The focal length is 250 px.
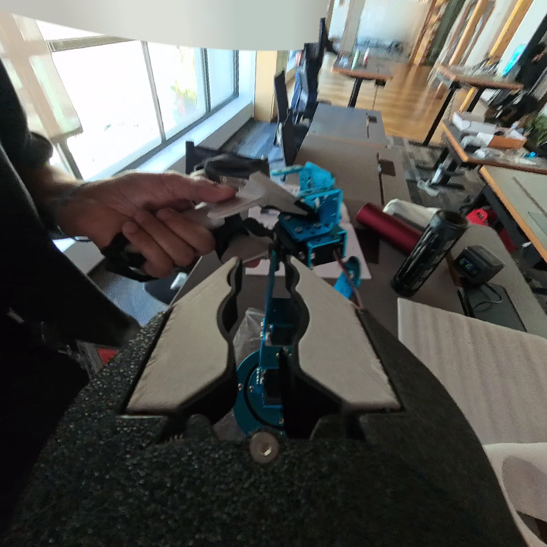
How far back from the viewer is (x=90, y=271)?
73.59 inches

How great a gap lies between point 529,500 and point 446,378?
15.8cm

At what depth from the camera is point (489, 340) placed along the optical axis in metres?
0.49

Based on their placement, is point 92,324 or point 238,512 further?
point 92,324

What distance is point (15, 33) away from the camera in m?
1.37

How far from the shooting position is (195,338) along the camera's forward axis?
3.18 inches

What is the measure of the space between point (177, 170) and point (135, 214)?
9.517 feet

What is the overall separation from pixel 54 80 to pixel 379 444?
241.6 centimetres

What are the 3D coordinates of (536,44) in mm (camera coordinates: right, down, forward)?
(4771, -4157, 4954)

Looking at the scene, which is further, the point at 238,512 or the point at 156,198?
the point at 156,198

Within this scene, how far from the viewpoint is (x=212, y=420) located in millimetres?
70

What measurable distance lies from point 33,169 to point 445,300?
69.0 cm

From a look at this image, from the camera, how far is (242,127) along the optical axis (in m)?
4.44

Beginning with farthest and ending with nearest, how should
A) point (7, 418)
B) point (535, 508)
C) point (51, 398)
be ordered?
point (535, 508) → point (51, 398) → point (7, 418)

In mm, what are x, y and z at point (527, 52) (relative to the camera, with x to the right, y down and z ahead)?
(4602, -3985, 4921)

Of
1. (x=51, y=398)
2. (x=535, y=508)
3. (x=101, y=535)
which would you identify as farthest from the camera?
(x=535, y=508)

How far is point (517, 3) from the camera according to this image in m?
4.56

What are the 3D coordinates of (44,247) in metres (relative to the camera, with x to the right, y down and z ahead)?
(-0.194, -0.022, 0.211)

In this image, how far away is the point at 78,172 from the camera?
1954mm

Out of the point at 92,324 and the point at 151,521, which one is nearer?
the point at 151,521

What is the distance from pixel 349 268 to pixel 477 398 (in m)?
0.40

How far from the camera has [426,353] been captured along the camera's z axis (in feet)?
1.50

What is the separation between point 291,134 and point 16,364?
185.3 centimetres
